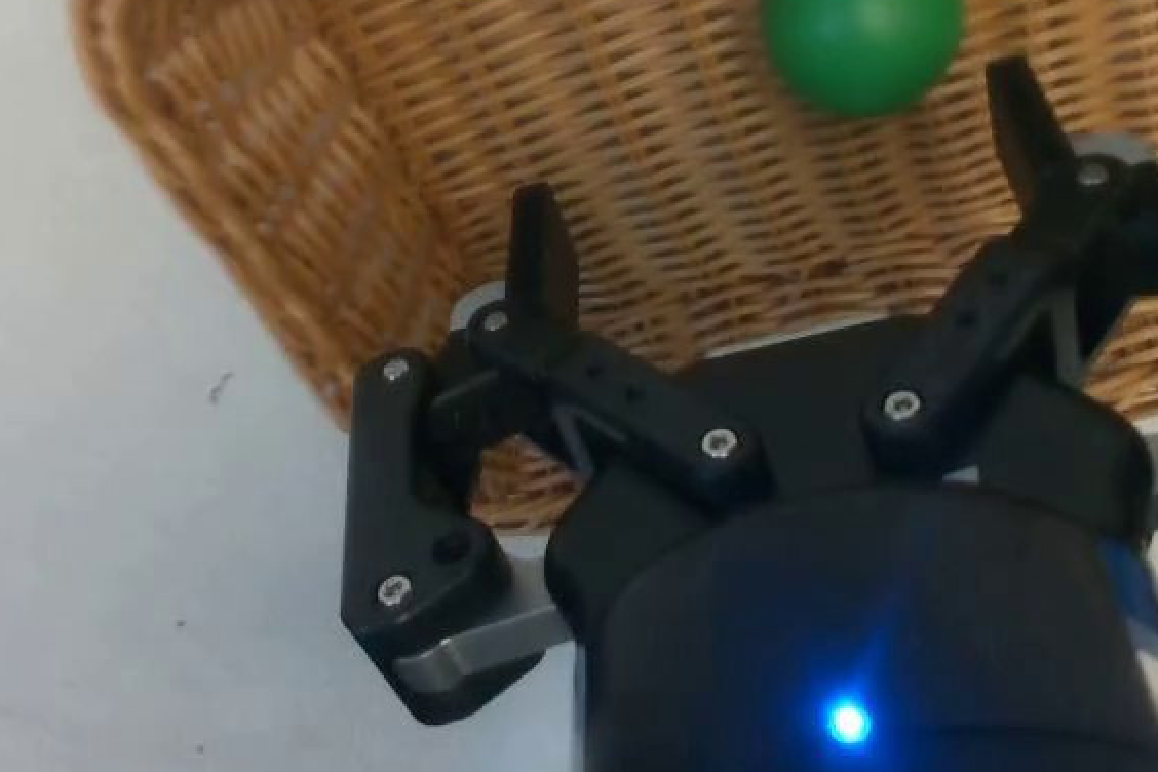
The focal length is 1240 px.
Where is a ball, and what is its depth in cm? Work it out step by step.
Pixel: (863, 5)
Endpoints: (762, 11), (961, 11)
Apparent size = 961 - 762 = 199 px
Actual size ~ 4.2 cm
Depth = focal length * actual size / apparent size = 1240 * 4.2 / 199 = 26.2 cm
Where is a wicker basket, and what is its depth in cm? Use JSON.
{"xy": [411, 11], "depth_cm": 30.0}
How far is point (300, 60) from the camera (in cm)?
29.9
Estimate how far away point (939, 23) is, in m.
0.265
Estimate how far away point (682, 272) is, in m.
0.346
